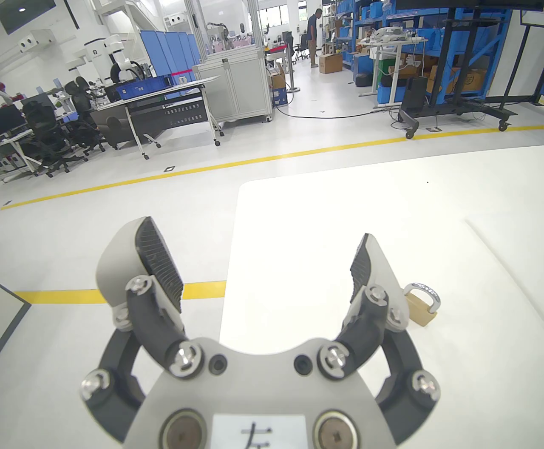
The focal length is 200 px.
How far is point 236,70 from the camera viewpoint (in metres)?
2.533

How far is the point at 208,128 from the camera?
3.091m

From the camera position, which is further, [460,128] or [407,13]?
[407,13]

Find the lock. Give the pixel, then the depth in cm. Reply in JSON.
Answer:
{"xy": [420, 303], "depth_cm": 23.0}

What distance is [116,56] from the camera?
7.829ft

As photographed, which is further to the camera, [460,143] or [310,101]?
[310,101]

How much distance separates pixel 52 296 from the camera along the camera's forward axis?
126.5 cm

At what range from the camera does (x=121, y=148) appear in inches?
125.03

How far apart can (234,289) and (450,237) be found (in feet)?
1.166

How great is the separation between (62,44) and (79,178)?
5185 mm

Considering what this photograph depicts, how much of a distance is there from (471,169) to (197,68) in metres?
3.063

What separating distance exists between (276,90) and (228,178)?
83.31 inches

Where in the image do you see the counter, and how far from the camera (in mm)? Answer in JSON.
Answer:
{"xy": [340, 213], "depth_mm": 391}

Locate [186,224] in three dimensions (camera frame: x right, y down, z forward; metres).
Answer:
(-0.596, 0.000, 1.561)

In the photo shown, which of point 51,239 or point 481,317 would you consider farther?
point 51,239

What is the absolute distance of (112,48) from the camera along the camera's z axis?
7.663 ft

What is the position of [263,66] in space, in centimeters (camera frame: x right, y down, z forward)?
(-0.6, -202.0, 251.8)

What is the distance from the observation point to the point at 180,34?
4219mm

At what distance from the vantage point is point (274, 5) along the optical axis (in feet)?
16.260
